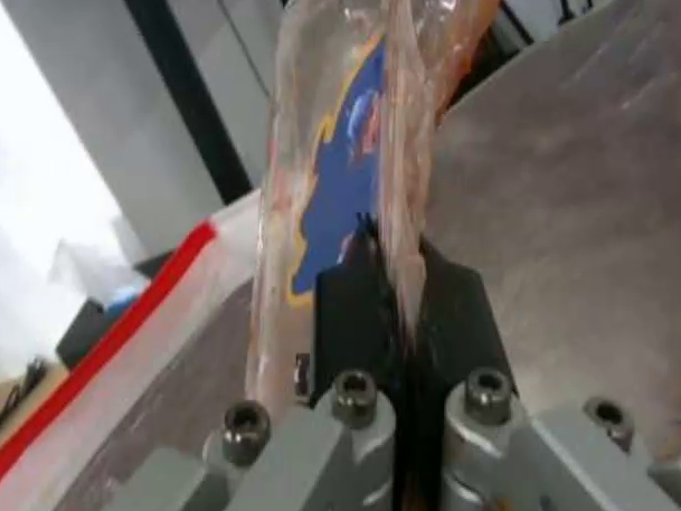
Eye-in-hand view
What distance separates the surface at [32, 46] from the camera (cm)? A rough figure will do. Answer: Approx. 71 centimeters.
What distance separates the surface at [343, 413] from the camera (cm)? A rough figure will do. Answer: Approx. 9 centimeters.
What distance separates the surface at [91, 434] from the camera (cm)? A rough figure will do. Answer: Approx. 21 centimeters.
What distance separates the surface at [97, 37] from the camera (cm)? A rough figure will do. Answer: Approx. 80 centimeters.
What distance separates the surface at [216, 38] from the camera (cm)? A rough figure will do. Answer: Approx. 104 centimeters.
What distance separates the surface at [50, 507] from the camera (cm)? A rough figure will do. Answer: Approx. 20 centimeters.
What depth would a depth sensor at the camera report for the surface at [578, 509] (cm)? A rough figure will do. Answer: Approx. 7 centimeters.
